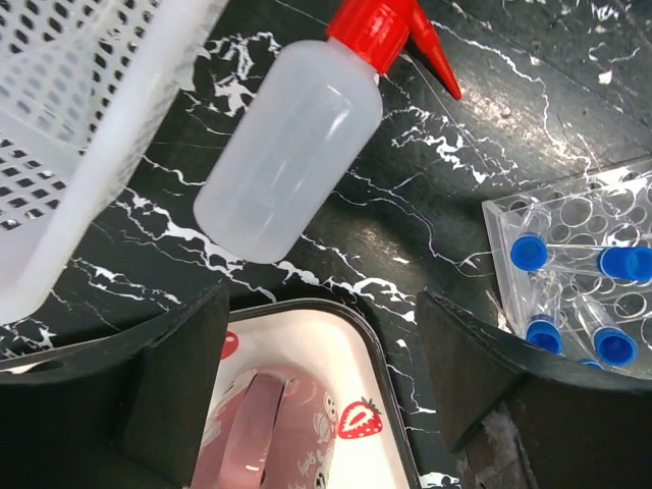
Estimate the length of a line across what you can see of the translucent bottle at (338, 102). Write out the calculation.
Real size ≈ 14.9 cm
Endpoints: (200, 227), (429, 21)
Size in the image = √((429 − 200)² + (227 − 21)²) = 308 px
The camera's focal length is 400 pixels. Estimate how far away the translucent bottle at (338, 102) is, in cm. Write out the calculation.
Distance from the camera = focal length × real size ÷ size in the image = 400 × 14.9 ÷ 308 = 19.4 cm
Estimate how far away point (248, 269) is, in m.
0.267
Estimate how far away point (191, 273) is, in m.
0.275
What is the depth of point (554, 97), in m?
0.207
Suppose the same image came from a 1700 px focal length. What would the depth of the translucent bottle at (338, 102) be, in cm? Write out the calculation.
Distance from the camera = focal length × real size ÷ size in the image = 1700 × 14.9 ÷ 308 = 82.2 cm
